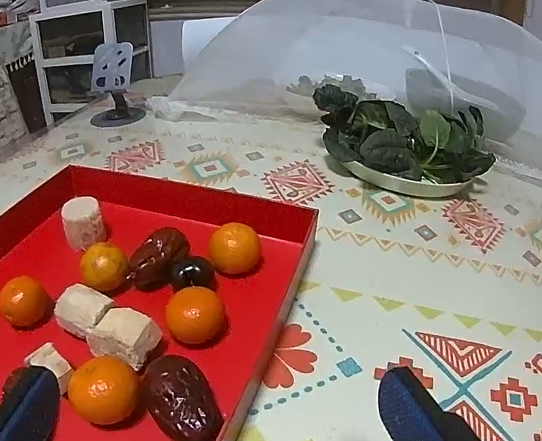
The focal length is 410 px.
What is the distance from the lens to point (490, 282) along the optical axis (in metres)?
0.29

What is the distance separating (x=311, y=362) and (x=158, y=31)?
161.0 cm

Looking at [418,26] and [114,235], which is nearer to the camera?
[114,235]

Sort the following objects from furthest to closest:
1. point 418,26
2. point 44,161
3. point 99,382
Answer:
point 418,26 → point 44,161 → point 99,382

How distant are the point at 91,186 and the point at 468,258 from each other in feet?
1.11

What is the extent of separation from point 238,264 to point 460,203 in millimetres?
258

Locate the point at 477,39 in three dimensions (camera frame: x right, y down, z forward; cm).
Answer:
(32.0, -27.7, 51.5)

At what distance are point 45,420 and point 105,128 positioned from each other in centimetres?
49.0

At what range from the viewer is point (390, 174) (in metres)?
0.39

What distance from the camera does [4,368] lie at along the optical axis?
190mm

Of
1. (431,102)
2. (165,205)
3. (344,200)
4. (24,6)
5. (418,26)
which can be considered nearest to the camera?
(165,205)

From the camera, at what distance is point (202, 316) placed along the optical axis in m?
0.21

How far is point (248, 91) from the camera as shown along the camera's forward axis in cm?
54.1

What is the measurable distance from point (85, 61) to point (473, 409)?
5.071 ft

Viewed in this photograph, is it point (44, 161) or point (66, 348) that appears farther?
point (44, 161)

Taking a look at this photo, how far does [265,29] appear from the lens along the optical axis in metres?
0.54

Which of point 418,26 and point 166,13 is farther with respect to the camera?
point 166,13

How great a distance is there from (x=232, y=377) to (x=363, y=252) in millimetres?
153

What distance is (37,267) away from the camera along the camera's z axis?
0.27 metres

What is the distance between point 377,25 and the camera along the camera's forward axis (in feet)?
1.82

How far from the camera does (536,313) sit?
0.864 ft

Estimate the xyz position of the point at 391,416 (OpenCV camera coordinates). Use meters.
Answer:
(0.035, 0.053, 0.099)

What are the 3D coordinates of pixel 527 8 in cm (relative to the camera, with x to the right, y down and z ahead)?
(95.9, -78.3, 111.1)
